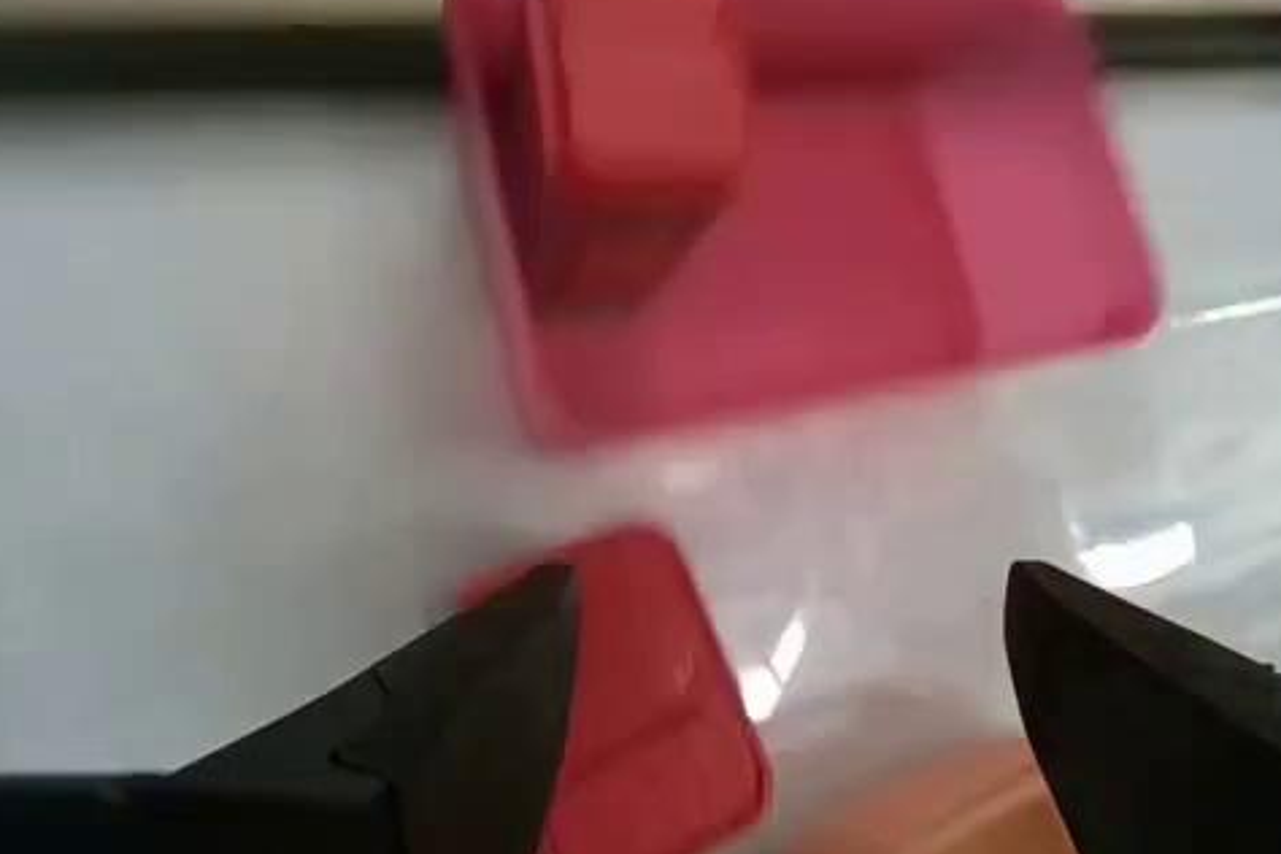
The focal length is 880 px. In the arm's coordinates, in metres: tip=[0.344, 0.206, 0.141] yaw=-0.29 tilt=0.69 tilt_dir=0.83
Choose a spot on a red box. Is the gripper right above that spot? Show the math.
Red box: pixel (639, 717)
Spot straight below the gripper: (662, 635)
Gap right in the picture ≈ -0.004 m
Gap up in the picture ≈ -0.016 m
Picture right, in the arm's axes = (cos(yaw), sin(yaw)) = (cos(-0.29), sin(-0.29)) = (0.958, -0.286)
Picture up, in the arm's axes = (-sin(yaw), cos(yaw)) = (0.286, 0.958)
Move = gap right × picture right + gap up × picture up = -0.004 × (0.958, -0.286) + (-0.016) × (0.286, 0.958) = (-0.008, -0.014) m
Target = tip + move = (0.344, 0.206) + (-0.008, -0.014) = (0.336, 0.192) m
Length of the move = √((-0.008)² + (-0.014)²) = 0.016 m
Lined up (within 0.02 m)? 0.016 < 0.02, so yes
